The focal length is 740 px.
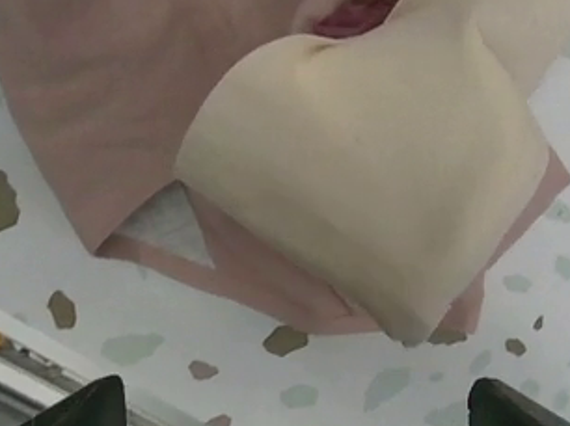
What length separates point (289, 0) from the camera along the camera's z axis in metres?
0.20

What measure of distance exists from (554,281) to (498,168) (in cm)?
13.0

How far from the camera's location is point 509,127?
0.15m

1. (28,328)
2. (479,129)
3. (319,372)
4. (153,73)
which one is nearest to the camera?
(479,129)

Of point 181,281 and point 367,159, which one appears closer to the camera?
point 367,159

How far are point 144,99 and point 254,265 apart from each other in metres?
0.07

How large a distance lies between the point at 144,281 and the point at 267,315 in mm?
42

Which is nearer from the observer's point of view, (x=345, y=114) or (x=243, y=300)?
(x=345, y=114)

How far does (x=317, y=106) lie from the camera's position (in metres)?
0.16

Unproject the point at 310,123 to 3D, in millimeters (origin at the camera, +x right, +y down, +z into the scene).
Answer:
(5, -18, 156)

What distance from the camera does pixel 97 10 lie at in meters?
0.19

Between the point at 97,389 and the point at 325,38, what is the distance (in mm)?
100

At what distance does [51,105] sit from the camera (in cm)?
19.4

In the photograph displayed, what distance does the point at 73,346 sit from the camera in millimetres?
239

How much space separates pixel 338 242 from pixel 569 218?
0.14m

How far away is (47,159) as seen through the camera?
199 mm

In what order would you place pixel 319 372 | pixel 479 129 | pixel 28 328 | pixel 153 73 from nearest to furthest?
pixel 479 129 → pixel 153 73 → pixel 28 328 → pixel 319 372

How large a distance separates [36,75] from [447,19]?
10.2 cm

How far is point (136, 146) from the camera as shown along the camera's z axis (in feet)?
0.66

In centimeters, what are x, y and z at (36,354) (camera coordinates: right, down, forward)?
(-8.2, 4.7, 23.8)

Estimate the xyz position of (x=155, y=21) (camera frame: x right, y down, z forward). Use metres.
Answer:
(-0.033, -0.048, 0.196)

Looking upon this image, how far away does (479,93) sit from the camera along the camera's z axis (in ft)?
0.49

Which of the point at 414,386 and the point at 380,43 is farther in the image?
the point at 414,386
